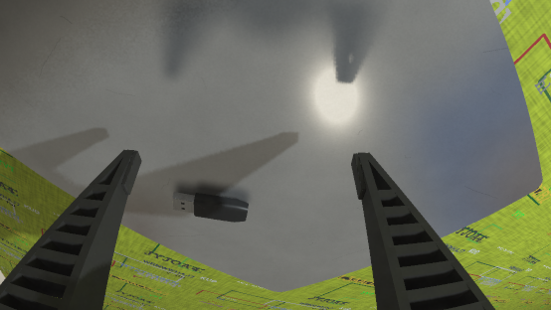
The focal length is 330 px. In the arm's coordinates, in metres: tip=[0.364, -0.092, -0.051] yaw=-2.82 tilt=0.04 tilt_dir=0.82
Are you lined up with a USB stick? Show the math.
USB stick: at (211, 207)
Going straight down, the gripper lands at: (249, 111)
Error right in the image: about -0.023 m
Error up in the image: about -0.060 m
Image right, in the arm's axes = (cos(yaw), sin(yaw)) = (cos(-2.82), sin(-2.82)) = (-0.949, -0.316)
Image up, in the arm's axes = (-sin(yaw), cos(yaw)) = (0.316, -0.949)
Move = error right * image right + error up * image up = -0.023 * (-0.949, -0.316) + (-0.060) * (0.316, -0.949) = (0.003, 0.064) m
New position = tip + move = (0.364, -0.092) + (0.003, 0.064) = (0.367, -0.028) m
Length of the move = sqrt(0.003^2 + 0.064^2) = 0.064 m
Lined up (within 0.02 m)? 0.064 >= 0.02, so no
